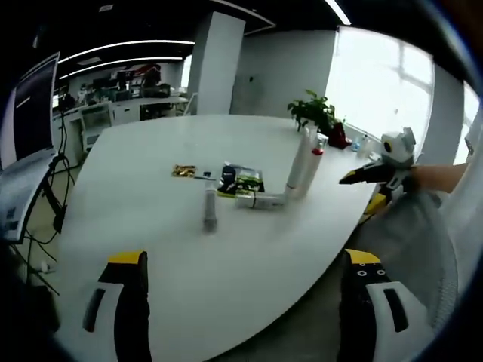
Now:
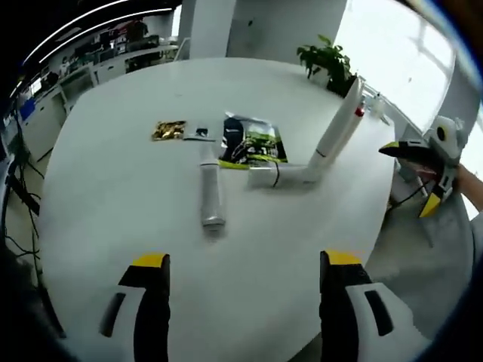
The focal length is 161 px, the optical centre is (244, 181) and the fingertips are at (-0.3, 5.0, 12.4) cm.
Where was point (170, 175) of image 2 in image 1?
[184, 197]
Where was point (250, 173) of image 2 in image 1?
[236, 198]
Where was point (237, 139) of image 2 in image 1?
[230, 179]
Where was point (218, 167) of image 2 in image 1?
[216, 193]
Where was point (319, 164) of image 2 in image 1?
[290, 195]
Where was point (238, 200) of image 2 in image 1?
[228, 216]
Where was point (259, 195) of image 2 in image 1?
[243, 213]
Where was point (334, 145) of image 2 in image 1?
[299, 180]
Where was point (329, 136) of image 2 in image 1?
[294, 173]
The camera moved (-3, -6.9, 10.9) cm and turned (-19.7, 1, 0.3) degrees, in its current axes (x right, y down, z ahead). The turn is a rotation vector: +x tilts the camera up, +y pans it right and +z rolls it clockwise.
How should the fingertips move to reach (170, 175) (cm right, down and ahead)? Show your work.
Match in image 1: (184, 197)
Lens distortion: too large to triangulate
Depth ~ 21.9 cm
Right of the camera ~ -11.0 cm
Down from the camera ~ -0.9 cm
Offset = (right, down, depth) - fingertips = (-11.0, -0.9, 21.9) - (-0.3, 5.0, 12.4) = (-10.7, -5.9, 9.5) cm
Between the fingers? no
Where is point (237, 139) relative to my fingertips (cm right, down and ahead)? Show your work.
Match in image 1: (230, 179)
Lens distortion: too large to triangulate
Depth ~ 28.5 cm
Right of the camera ~ -1.4 cm
Down from the camera ~ -7.7 cm
Offset = (right, down, depth) - fingertips = (-1.4, -7.7, 28.5) - (-0.3, 5.0, 12.4) = (-1.1, -12.7, 16.1) cm
Between the fingers? no
